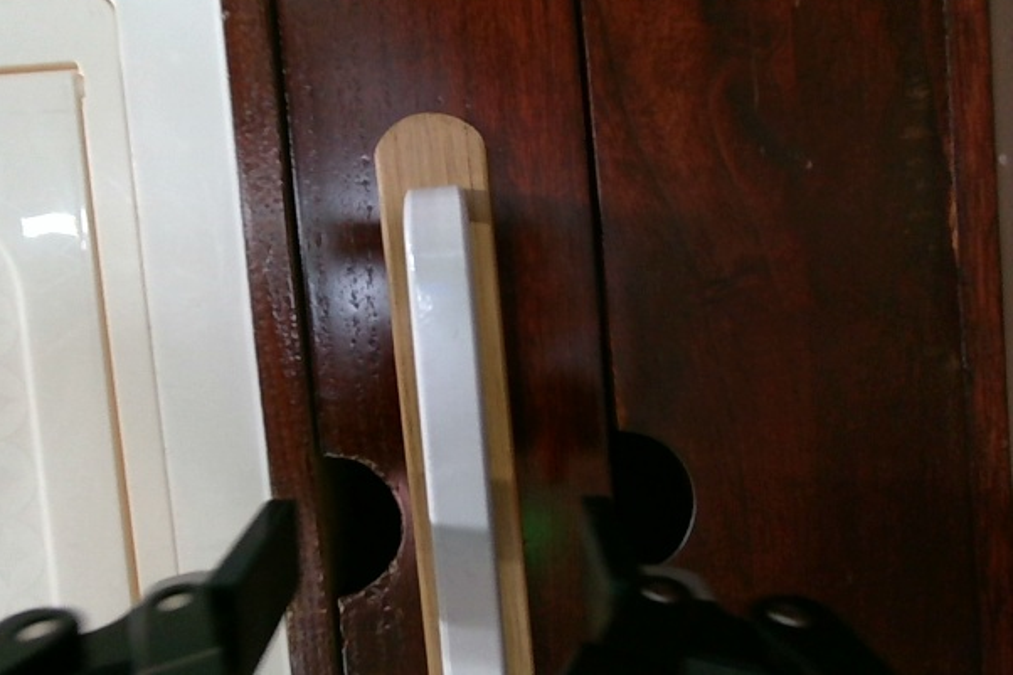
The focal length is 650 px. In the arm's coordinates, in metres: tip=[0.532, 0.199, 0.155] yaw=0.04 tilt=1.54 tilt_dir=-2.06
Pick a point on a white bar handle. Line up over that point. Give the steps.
White bar handle: at (450, 440)
Spot straight below the gripper: (496, 483)
Offset right in the image ~ -0.009 m
Offset up in the image ~ 0.021 m
Image right, in the arm's axes = (cos(yaw), sin(yaw)) = (cos(0.04), sin(0.04)) = (0.999, 0.040)
Image up, in the arm's axes = (-sin(yaw), cos(yaw)) = (-0.040, 0.999)
Move = offset right * image right + offset up * image up = -0.009 * (0.999, 0.040) + 0.021 * (-0.040, 0.999) = (-0.010, 0.021) m
New position = tip + move = (0.532, 0.199) + (-0.010, 0.021) = (0.522, 0.220) m
Length of the move = sqrt((-0.010)**2 + 0.021**2) = 0.023 m
Lined up already (within 0.02 m)? 0.023 >= 0.02, so no
